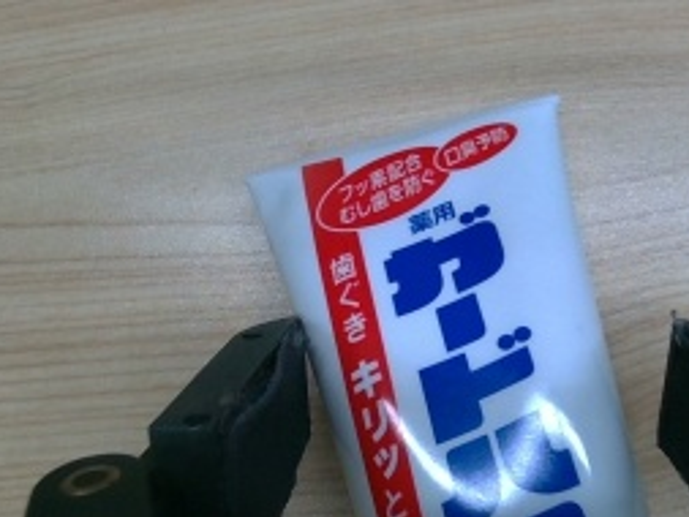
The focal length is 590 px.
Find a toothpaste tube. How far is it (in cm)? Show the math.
Location: (420, 224)
Edge pixels: (336, 435), (610, 374)
Span in the image = sqrt((610 - 336)^2 + (435 - 374)^2) = 281 px
Real span: about 4.3 cm
Depth = focal length * real span / span in the image = 590 * 4.3 / 281 = 9.0 cm
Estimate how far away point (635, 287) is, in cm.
11.8
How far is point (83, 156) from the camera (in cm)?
12.4
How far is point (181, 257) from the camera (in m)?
0.12
